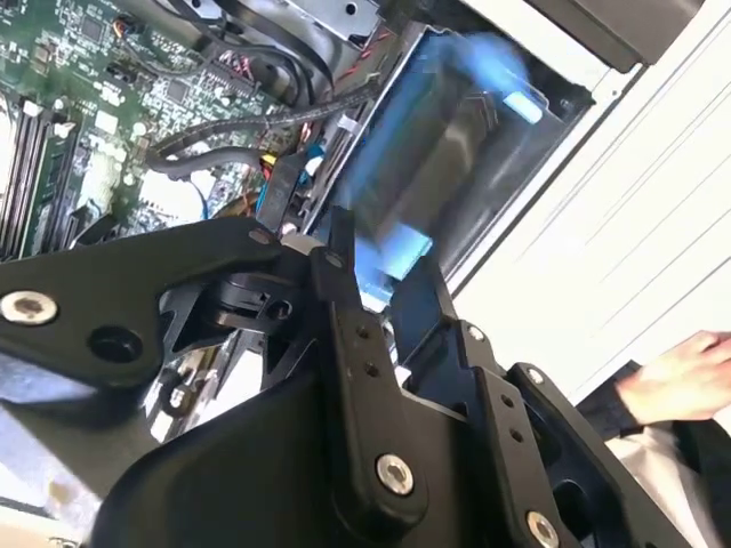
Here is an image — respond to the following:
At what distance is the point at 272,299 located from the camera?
0.11m

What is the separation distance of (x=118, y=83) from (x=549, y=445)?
0.34 m

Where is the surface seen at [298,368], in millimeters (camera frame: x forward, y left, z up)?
(97, 14, -21)

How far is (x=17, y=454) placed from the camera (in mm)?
63

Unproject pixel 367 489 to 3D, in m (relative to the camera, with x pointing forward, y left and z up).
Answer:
(0.061, 0.000, -0.030)

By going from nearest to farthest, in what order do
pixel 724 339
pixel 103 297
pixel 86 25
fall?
1. pixel 103 297
2. pixel 86 25
3. pixel 724 339

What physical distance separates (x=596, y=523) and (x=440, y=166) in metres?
0.14

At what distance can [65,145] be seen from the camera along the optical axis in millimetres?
317

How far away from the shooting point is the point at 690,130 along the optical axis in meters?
0.33

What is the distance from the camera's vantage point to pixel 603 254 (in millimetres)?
380

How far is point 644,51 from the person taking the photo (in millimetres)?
153

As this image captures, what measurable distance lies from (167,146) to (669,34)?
7.23 inches

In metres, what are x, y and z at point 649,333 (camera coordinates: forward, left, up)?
(0.430, -0.274, -0.059)

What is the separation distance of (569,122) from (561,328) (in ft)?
0.95

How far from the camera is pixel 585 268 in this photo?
38.8 centimetres

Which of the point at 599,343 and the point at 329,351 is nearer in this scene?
the point at 329,351

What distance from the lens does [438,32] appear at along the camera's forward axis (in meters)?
0.17

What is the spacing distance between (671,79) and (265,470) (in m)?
0.37

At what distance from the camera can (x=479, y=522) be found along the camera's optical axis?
0.07m

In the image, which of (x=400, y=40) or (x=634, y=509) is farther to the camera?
(x=400, y=40)

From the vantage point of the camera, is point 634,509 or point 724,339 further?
point 724,339

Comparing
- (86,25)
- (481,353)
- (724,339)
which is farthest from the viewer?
(724,339)

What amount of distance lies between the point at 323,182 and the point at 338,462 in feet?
0.58
